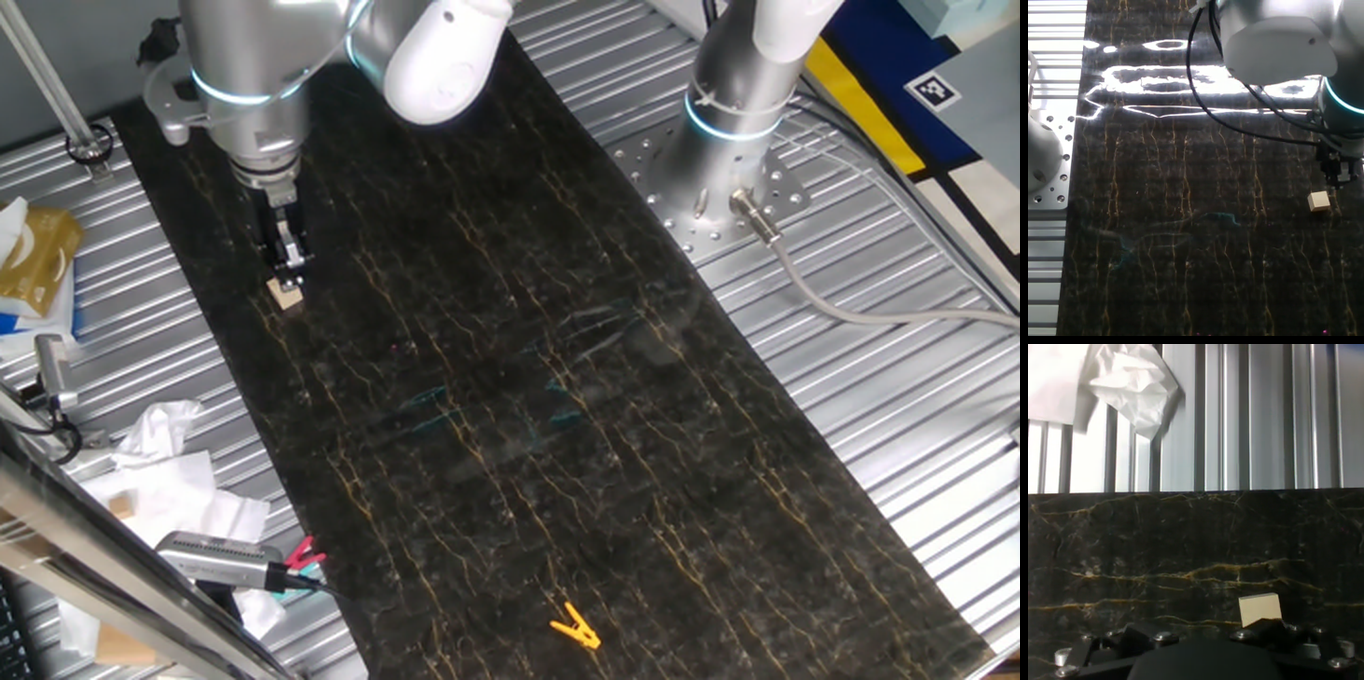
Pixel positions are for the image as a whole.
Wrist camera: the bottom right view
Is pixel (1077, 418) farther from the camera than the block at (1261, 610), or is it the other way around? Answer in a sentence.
My answer is pixel (1077, 418).
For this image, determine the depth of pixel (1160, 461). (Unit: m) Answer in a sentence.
The camera is 0.379 metres from pixel (1160, 461).
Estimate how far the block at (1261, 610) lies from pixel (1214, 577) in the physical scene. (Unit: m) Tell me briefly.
Straight line: 0.051 metres.
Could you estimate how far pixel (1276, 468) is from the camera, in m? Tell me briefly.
Roughly 0.371 metres from the viewpoint.
